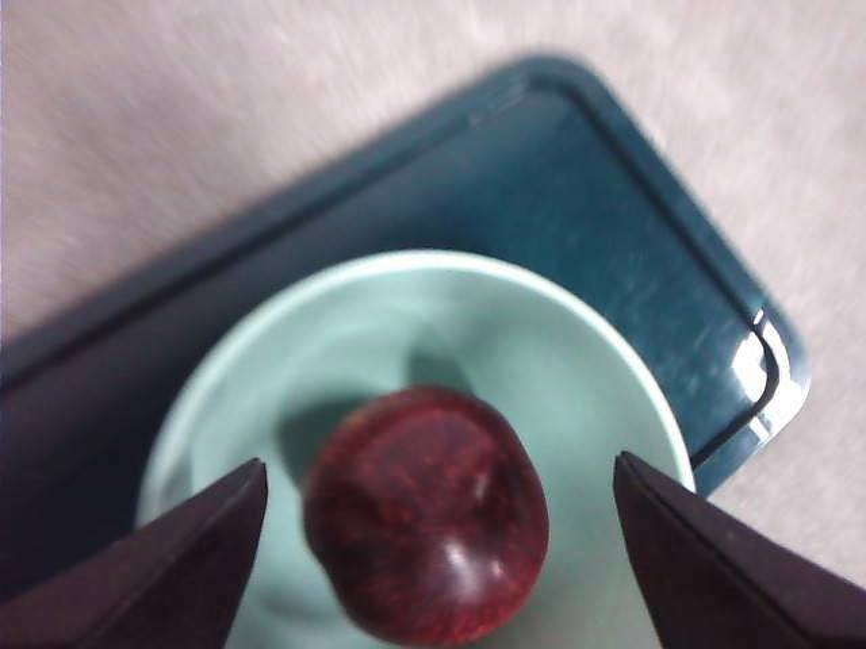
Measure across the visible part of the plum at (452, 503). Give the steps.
True size ≈ 5.4 cm
Endpoints: (326, 573), (529, 462)
Apparent size = √((529 − 326)² + (573 − 462)²) = 231 px
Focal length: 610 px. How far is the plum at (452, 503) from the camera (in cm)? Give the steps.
Depth = focal length × true size ÷ apparent size = 610 × 5.4 ÷ 231 = 14.3 cm
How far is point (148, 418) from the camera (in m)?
0.181
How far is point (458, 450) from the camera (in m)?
0.140
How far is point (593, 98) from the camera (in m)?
0.234
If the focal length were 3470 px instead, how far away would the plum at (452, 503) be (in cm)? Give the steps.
Depth = focal length × true size ÷ apparent size = 3470 × 5.4 ÷ 231 = 81.1 cm
